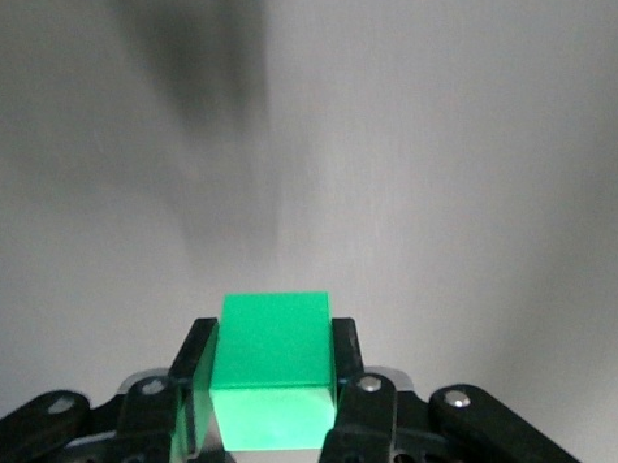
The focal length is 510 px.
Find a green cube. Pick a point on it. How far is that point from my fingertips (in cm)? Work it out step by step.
Where the fingertips would meet: pixel (275, 369), depth ≈ 16.4 cm
Green cube: pixel (272, 384), depth ≈ 13.4 cm
Forward = object depth − fingertip depth = 13.4 − 16.4 = -3.0 cm
Right of the fingertips ≈ 0.1 cm
Down from the fingertips ≈ -0.7 cm
Distance = √(forward² + right² + down²) = √((-3.0)² + 0.1² + (-0.7)²) = 3.1 cm
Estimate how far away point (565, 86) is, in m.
0.21
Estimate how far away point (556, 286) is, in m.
0.30
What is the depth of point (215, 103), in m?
0.20
